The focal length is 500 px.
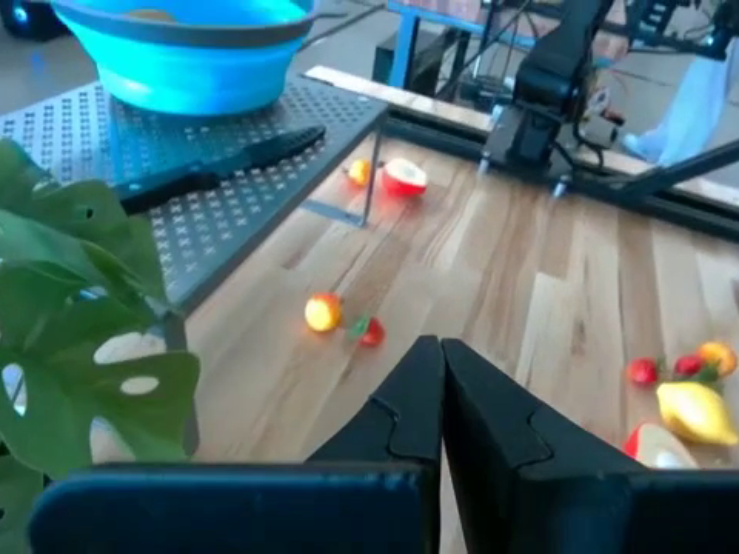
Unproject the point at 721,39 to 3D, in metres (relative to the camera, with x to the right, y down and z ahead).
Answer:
(1.042, -0.705, 1.420)

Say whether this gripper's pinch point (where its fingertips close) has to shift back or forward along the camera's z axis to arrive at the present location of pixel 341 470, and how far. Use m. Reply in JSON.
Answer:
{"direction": "back", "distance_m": 0.073}

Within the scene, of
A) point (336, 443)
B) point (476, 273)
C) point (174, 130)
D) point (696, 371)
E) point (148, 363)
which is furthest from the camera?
point (476, 273)

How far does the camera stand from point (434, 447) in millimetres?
63

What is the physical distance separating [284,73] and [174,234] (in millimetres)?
183

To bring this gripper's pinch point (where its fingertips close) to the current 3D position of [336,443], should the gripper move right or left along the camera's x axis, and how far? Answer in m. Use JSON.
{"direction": "left", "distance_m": 0.019}

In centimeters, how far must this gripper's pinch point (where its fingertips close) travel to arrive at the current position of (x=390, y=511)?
7.5

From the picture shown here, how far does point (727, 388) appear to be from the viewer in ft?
1.42

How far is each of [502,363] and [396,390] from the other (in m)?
0.36

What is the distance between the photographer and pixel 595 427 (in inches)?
15.09

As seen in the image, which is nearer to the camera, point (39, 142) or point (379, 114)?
point (39, 142)

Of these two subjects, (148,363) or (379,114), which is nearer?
(148,363)

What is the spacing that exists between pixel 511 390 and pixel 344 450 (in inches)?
1.23

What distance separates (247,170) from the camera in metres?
0.34

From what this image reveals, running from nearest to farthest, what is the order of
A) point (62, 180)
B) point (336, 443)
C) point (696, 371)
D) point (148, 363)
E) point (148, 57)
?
1. point (336, 443)
2. point (148, 363)
3. point (62, 180)
4. point (148, 57)
5. point (696, 371)

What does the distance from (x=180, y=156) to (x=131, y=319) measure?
19.8 cm

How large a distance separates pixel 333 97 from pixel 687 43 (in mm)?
1552

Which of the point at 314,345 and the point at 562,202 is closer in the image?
the point at 314,345

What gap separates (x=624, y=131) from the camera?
3.02 m

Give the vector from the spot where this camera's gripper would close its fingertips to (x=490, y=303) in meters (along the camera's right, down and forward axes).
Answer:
(0.103, 0.006, 0.370)

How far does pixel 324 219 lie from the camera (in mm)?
549

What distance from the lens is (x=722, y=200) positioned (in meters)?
0.67

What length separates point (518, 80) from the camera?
0.63 m

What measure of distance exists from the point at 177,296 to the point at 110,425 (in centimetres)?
8.7

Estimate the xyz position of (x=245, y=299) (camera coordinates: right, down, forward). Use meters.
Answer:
(-0.108, 0.020, 0.441)

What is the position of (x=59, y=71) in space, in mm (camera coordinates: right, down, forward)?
(-1605, -1064, 2635)

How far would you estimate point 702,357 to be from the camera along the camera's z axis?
0.42m
